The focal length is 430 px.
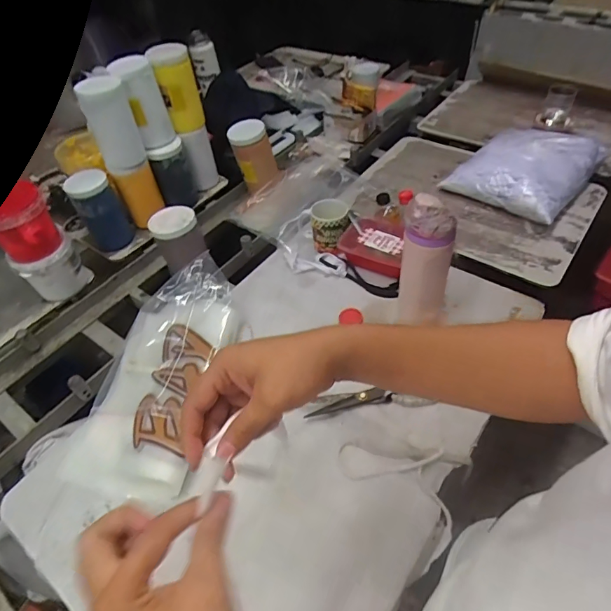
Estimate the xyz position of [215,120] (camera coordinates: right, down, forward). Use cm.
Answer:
(-25.2, -51.8, 121.1)

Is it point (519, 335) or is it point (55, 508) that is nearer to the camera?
point (519, 335)

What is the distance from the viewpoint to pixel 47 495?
0.668 m

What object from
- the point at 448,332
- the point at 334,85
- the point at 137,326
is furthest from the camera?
the point at 334,85

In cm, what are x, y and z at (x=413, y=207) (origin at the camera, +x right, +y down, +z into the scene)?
(15.9, -14.4, 63.7)

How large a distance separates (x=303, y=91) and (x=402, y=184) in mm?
614

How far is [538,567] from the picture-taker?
299 millimetres

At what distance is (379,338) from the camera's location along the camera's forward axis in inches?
13.72

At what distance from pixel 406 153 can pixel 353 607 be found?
107.9 centimetres

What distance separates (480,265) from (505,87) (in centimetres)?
85.1

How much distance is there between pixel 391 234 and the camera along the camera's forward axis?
90.8 centimetres

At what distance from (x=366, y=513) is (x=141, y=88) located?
3.095 feet

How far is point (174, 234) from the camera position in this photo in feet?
2.743

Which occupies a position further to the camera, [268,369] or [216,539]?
[268,369]

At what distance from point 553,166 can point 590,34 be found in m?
0.996

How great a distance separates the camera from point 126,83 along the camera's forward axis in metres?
0.906

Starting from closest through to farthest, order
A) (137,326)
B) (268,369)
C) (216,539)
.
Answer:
(216,539), (268,369), (137,326)

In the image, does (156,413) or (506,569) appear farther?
(156,413)

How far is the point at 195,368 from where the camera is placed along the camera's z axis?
745 mm

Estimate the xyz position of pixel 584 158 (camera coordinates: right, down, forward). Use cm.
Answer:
(67.5, -35.5, 104.4)

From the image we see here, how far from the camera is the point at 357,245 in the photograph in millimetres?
914

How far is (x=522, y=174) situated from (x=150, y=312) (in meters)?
0.878

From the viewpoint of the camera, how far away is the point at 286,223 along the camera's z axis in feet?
3.316
